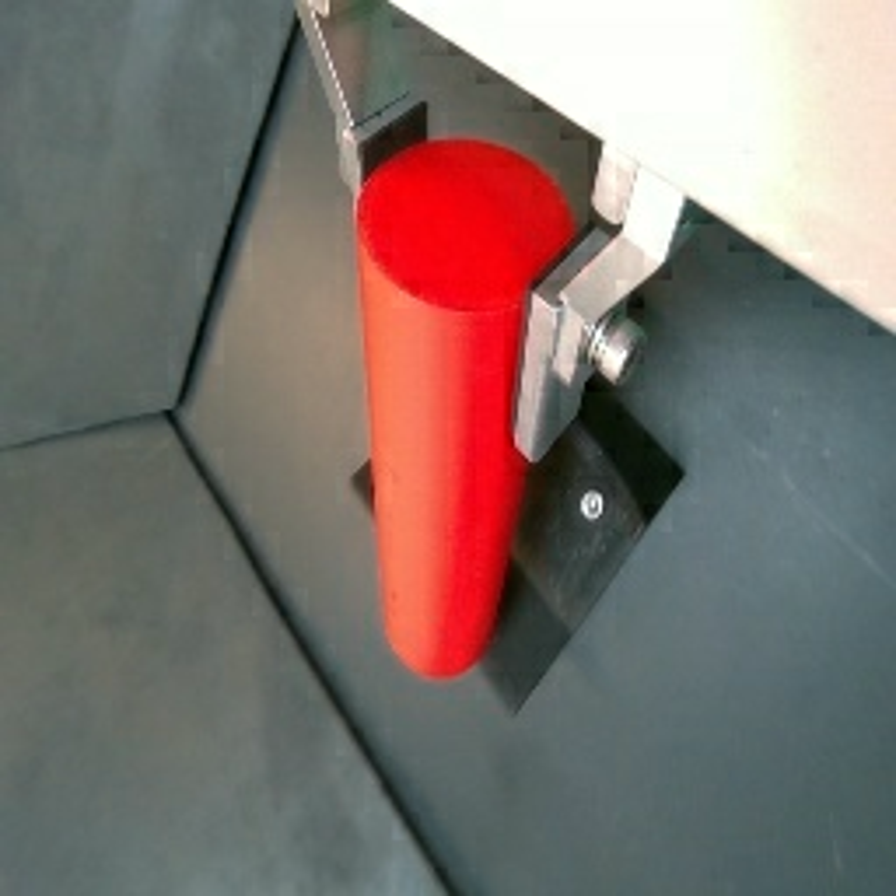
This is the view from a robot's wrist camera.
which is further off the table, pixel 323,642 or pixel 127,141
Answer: pixel 127,141
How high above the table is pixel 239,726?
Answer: 4.5 centimetres
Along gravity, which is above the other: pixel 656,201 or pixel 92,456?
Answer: pixel 656,201
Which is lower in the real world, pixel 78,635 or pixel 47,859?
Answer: pixel 78,635
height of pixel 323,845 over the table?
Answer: 3.9 centimetres
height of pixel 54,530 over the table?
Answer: 7.3 centimetres
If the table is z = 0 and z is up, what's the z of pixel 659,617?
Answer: 0.0 centimetres
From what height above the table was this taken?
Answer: 25.1 centimetres
